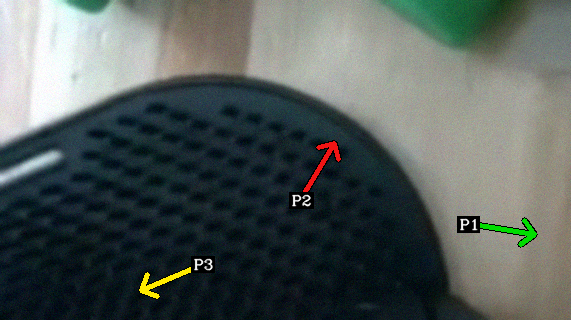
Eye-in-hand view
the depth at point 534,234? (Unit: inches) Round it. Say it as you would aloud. Four inches.
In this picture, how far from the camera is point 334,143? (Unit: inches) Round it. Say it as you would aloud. Four inches.
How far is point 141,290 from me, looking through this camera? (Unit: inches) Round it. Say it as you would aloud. Five inches.
